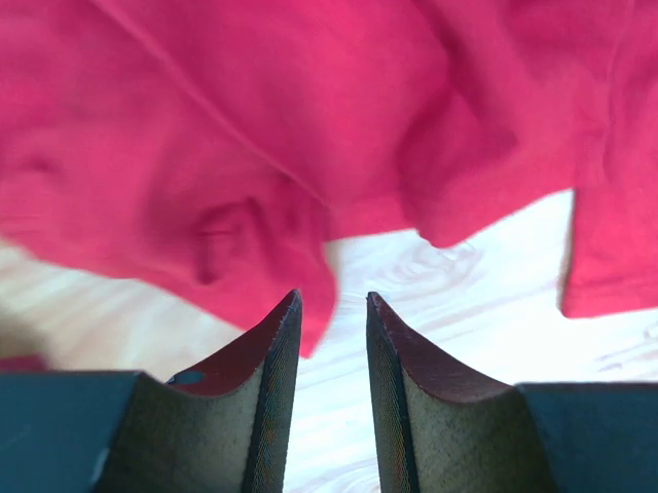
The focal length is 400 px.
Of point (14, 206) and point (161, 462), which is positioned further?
point (14, 206)

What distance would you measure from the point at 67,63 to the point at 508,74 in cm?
17.3

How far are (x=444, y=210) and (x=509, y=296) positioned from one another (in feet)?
0.252

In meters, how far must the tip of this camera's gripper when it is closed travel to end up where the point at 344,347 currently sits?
0.090

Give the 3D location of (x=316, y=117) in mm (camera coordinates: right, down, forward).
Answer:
(-7, -45, 137)

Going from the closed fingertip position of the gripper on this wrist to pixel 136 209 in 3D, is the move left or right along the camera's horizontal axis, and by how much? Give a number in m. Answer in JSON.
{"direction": "left", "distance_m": 0.071}

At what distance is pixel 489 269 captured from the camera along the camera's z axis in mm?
208

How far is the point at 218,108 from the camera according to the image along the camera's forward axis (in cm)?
12.7

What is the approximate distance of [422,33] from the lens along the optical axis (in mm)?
136

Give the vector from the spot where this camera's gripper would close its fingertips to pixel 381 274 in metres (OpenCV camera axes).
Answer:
(0.025, -0.007, 0.063)

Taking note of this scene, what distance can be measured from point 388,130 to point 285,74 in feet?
0.137

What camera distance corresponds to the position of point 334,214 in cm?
19.9

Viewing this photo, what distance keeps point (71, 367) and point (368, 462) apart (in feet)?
0.655

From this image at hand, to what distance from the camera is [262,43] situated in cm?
12.7

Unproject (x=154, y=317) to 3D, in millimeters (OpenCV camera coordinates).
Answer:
(-104, 39, 228)

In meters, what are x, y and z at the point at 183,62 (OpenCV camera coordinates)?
(-0.046, -0.057, 0.121)

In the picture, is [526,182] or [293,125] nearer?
[293,125]

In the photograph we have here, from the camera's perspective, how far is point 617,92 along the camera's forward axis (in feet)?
0.552

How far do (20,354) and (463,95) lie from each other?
28.6cm

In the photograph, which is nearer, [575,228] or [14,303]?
[575,228]

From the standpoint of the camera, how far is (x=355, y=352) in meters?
0.232

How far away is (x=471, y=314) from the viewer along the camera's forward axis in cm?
22.0

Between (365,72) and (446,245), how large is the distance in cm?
8.4

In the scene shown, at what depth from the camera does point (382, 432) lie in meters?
0.095

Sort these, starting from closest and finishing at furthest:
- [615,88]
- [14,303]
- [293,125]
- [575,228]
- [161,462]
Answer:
[161,462]
[293,125]
[615,88]
[575,228]
[14,303]

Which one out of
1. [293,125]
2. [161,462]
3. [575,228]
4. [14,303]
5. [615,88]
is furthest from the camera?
[14,303]

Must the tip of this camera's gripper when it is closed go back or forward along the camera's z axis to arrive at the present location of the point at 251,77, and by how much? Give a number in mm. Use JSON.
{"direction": "back", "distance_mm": 19}
